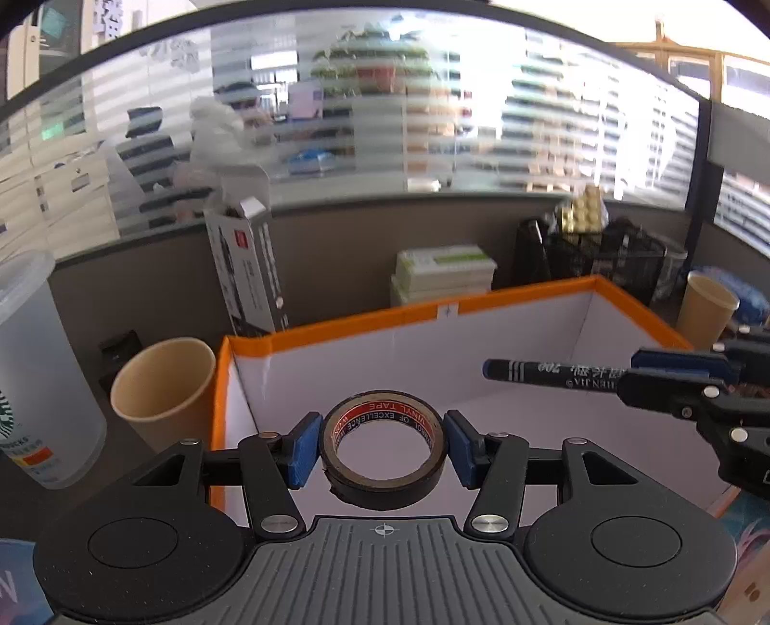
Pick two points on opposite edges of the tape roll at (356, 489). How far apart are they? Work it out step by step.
Physical size ≈ 4.8 cm
Opposite edges: (320, 450), (446, 450)
Size in the image = 446 − 320 = 126 px
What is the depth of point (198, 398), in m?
0.181
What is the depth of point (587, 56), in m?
0.277
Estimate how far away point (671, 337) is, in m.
0.195
